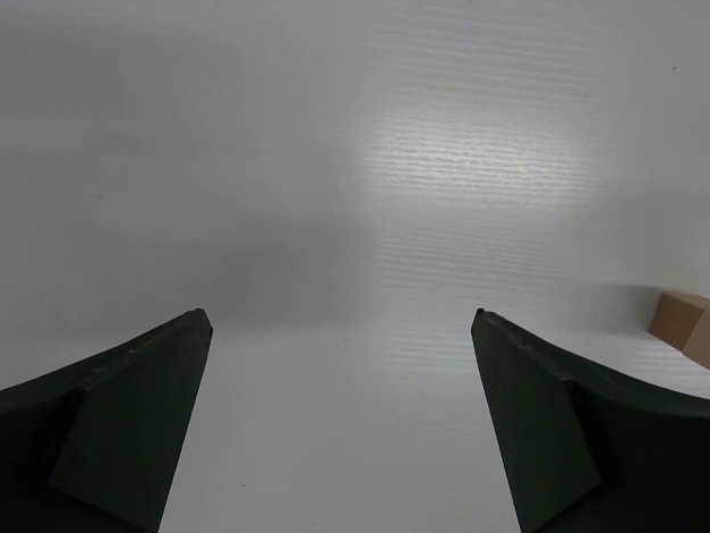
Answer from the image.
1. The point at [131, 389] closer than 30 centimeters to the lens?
Yes.
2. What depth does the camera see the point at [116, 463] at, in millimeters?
94 millimeters.
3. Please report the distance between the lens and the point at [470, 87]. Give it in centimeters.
22.9 centimeters.
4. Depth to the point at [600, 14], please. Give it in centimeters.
22.6 centimeters.
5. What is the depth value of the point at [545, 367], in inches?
3.7 inches.
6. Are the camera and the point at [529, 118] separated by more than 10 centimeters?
Yes.
